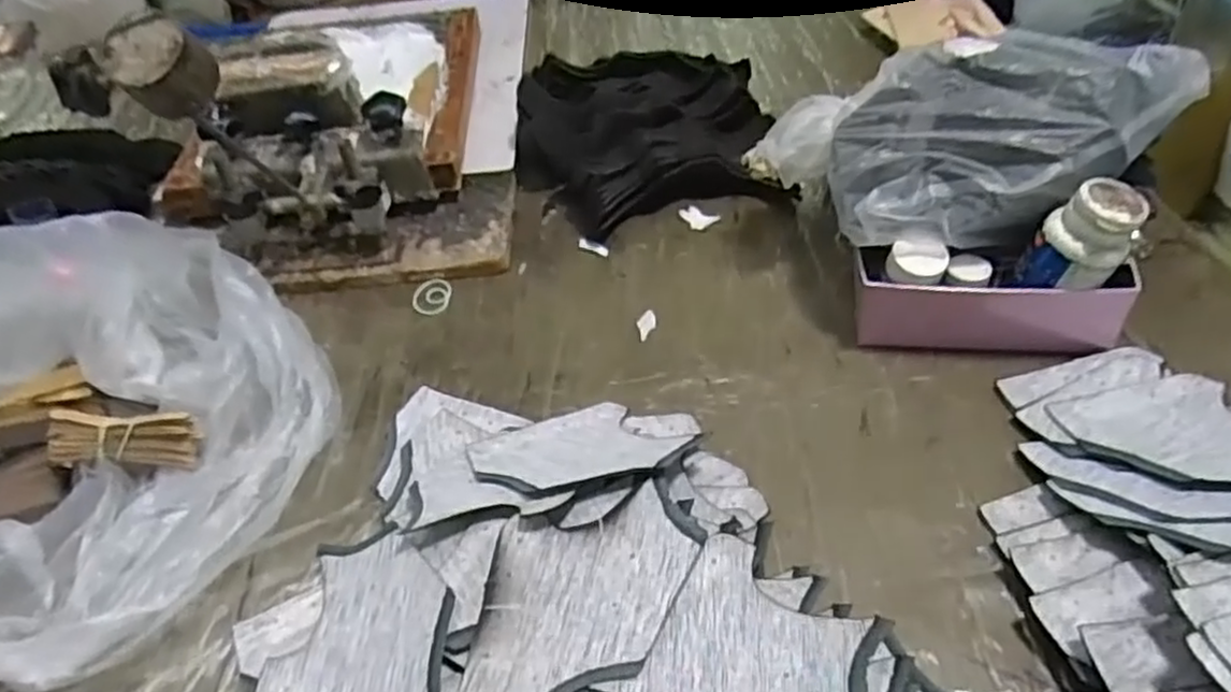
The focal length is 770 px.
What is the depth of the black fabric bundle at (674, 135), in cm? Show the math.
Edges: (520, 187), (797, 187)
Actual span ~ 26.4 cm
Span in pixels = 797 - 520 = 277 px
Depth = focal length * actual span / span in pixels = 770 * 26.4 / 277 = 73.4 cm
